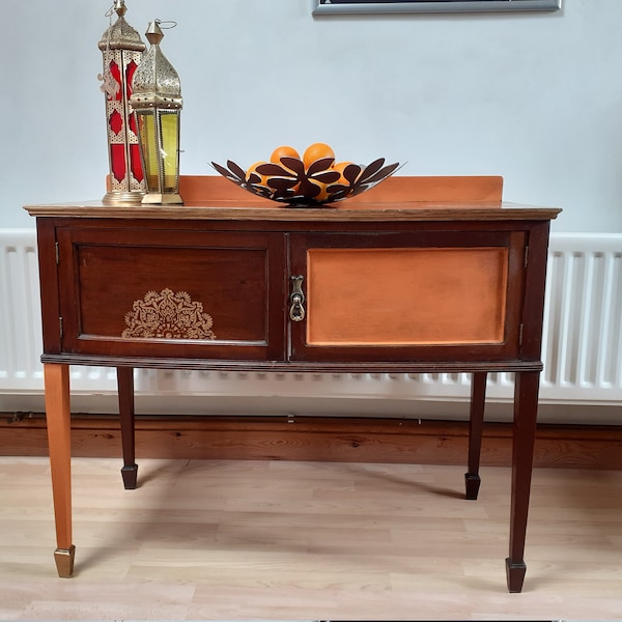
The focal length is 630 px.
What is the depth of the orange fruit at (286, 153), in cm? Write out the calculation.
Endpoints: (269, 160), (298, 153)
Physical span ≈ 5.6 cm
Span in the image = √((298 - 269)² + (160 - 153)²) = 30 px
Depth = focal length × physical span / span in the image = 630 × 5.6 / 30 = 117.6 cm
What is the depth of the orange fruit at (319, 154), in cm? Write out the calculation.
Endpoints: (302, 161), (332, 150)
Physical span ≈ 6.0 cm
Span in the image = √((332 - 302)² + (161 - 150)²) = 32 px
Depth = focal length × physical span / span in the image = 630 × 6.0 / 32 = 118.1 cm
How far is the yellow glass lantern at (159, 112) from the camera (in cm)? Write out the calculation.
Endpoints: (155, 19), (157, 205)
Physical span ≈ 33.3 cm
Span in the image = √((157 - 155)² + (205 - 19)²) = 186 px
Depth = focal length × physical span / span in the image = 630 × 33.3 / 186 = 112.8 cm
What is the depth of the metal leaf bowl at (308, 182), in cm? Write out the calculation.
Endpoints: (211, 164), (402, 166)
Physical span ≈ 33.4 cm
Span in the image = √((402 - 211)² + (166 - 164)²) = 191 px
Depth = focal length × physical span / span in the image = 630 × 33.4 / 191 = 110.2 cm
